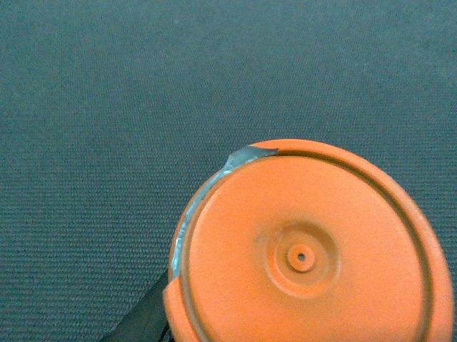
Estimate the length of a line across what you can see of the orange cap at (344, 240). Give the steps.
Physical size ≈ 5.7 cm
Edges: (173, 240), (437, 240)
Size in pixels = 437 - 173 = 264 px
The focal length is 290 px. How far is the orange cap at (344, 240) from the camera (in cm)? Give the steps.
Distance from the camera = focal length * physical size / size in pixels = 290 * 5.7 / 264 = 6.3 cm
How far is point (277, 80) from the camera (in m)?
0.193
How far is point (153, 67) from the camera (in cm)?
20.5
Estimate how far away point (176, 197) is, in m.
0.148
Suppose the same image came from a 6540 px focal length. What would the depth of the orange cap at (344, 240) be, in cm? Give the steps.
Distance from the camera = focal length * physical size / size in pixels = 6540 * 5.7 / 264 = 141.2 cm
